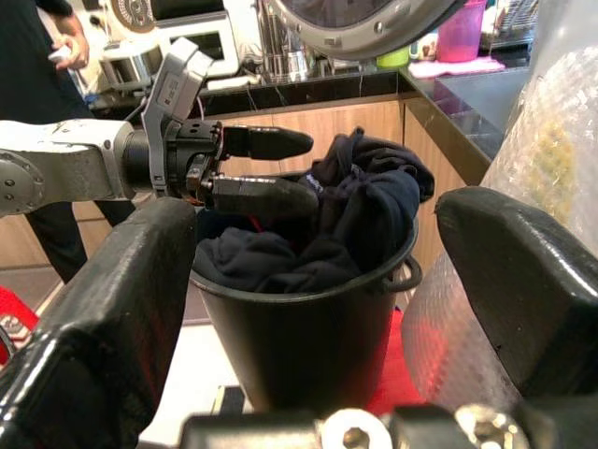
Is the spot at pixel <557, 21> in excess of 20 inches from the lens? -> nope
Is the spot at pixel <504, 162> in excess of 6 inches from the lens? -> yep
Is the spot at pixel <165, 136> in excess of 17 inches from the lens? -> nope
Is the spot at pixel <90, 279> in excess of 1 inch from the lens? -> yep
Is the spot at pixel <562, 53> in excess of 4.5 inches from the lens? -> yep
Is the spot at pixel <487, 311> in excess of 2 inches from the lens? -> yep
